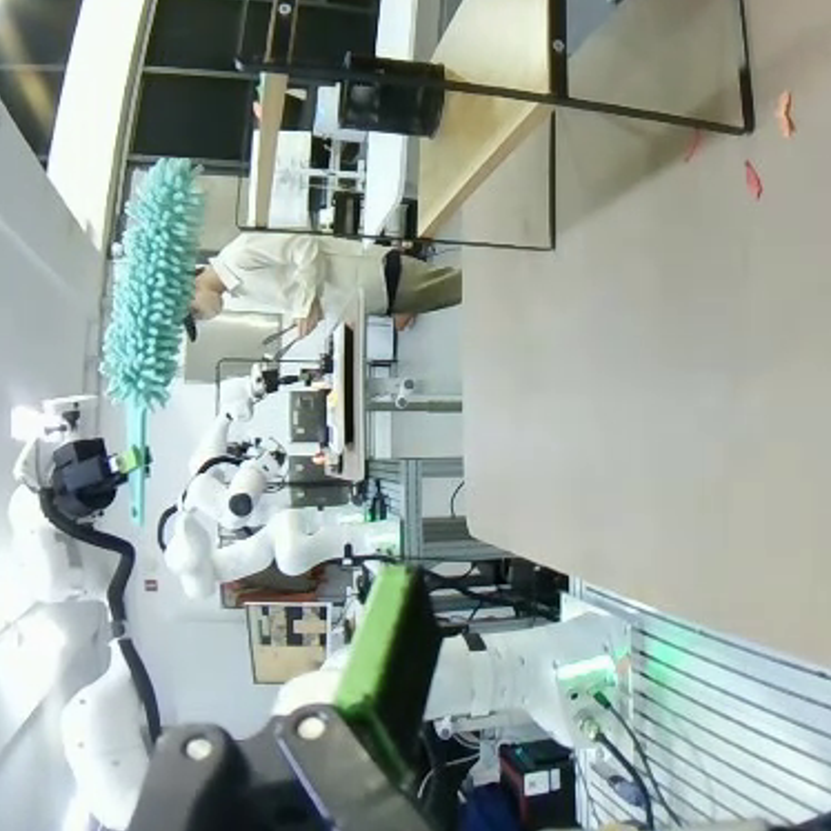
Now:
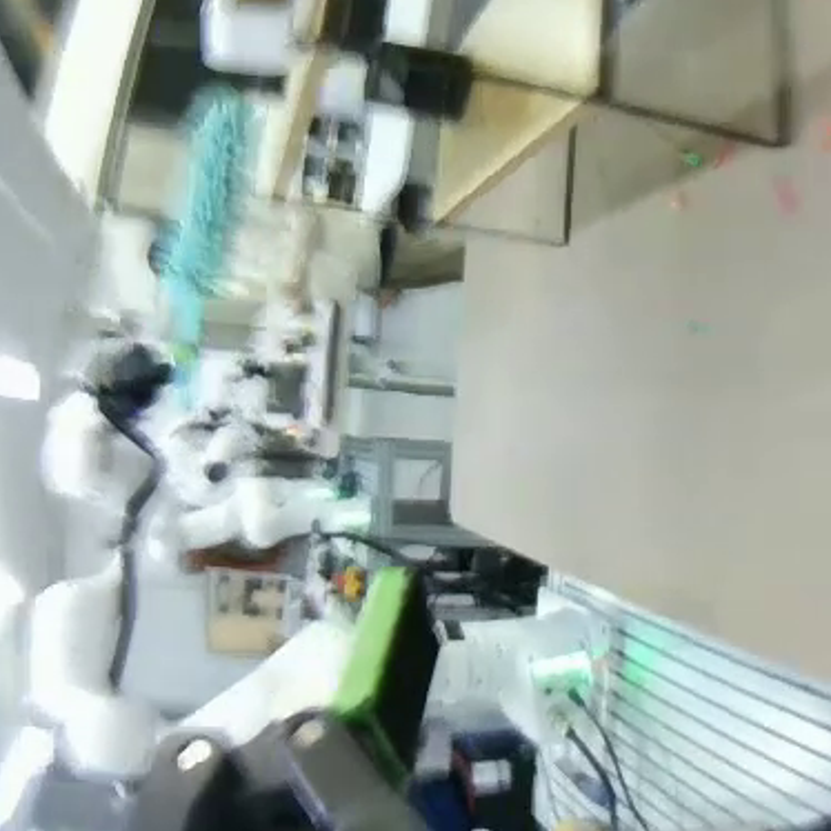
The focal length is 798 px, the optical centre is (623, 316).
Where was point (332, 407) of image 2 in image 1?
[352, 431]
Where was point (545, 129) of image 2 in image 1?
[510, 133]
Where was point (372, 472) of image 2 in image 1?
[399, 492]
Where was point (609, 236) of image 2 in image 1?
[594, 237]
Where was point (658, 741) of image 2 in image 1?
[687, 738]
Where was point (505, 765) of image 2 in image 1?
[555, 774]
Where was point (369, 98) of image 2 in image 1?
[346, 116]
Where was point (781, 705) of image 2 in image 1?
[803, 697]
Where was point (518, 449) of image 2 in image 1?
[527, 457]
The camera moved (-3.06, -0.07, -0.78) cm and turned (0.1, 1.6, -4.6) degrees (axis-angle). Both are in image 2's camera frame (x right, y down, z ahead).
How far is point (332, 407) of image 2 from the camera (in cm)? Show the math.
In image 1: (352, 431)
Lens distortion: too large to triangulate
Depth ≈ 242.5 cm
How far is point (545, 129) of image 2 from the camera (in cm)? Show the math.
In image 1: (510, 133)
Lens distortion: small
With the camera's turn undone = (510, 133) rotated by (-0.1, -1.6, 4.6) degrees = (502, 124)
Parallax in x = 502 - 545 = -43 px
Pixels from centre = 502 - 623 = -121 px
Depth = (focal length * move right - pixels from centre * move ahead) / parallax = (798 * (-3.06) - (-121) * (-0.78)) / (-43) = (-2441.88 - 94.38) / (-43) = -2536.26 / (-43) = 59.0 cm
